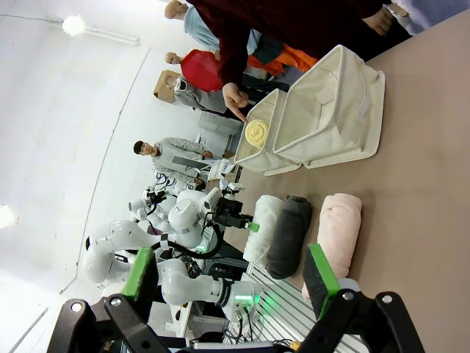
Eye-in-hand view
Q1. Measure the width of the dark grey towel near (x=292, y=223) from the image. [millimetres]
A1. 76

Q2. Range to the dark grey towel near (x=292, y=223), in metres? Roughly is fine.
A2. 0.63

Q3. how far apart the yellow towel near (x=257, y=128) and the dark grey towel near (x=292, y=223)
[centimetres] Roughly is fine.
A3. 31

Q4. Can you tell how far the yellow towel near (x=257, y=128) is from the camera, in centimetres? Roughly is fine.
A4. 77

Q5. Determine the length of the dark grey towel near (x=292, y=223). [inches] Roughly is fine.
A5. 8

